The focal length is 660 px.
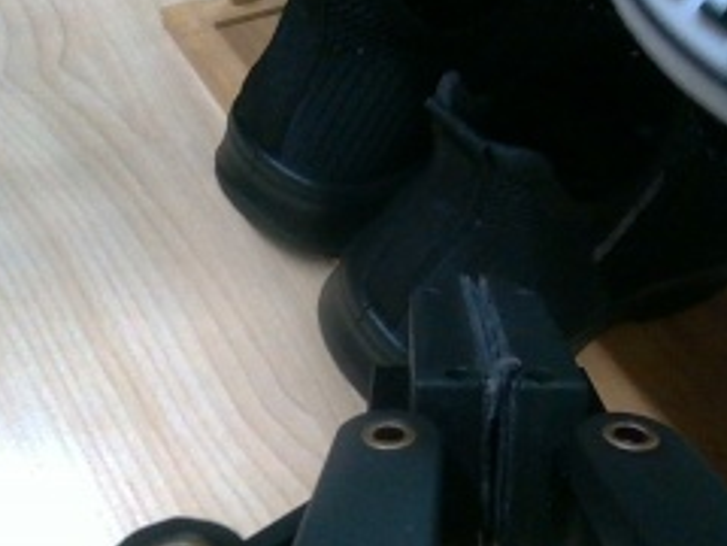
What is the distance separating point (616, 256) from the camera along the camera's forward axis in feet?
0.734

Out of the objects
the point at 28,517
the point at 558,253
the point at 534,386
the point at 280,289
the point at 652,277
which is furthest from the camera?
the point at 280,289

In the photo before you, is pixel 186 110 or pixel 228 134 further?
pixel 186 110

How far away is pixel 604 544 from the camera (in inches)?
2.44

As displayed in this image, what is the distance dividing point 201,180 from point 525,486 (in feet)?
0.856

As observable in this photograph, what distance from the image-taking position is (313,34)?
8.64 inches

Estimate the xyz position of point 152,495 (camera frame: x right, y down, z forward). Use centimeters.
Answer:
(-7.4, 7.9, 23.3)

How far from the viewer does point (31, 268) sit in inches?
10.90

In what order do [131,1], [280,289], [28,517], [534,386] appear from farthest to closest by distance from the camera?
1. [131,1]
2. [280,289]
3. [28,517]
4. [534,386]

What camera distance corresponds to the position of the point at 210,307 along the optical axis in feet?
0.907

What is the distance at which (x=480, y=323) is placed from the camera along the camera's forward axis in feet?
0.318

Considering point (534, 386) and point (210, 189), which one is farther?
point (210, 189)

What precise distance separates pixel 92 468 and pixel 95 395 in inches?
1.10

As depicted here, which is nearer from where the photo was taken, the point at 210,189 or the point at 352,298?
the point at 352,298

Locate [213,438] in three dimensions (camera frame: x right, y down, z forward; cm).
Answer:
(-5.6, 6.2, 24.7)

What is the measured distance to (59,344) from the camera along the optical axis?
260 mm

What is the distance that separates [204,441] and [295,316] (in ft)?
0.207

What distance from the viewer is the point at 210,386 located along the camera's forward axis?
0.845 ft

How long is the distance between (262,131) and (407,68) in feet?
0.203

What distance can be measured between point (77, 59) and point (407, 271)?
23.4cm

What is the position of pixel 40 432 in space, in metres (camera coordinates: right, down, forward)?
(-0.116, 0.057, 0.241)

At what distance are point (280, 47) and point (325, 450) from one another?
0.482ft

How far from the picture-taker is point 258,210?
0.265 metres
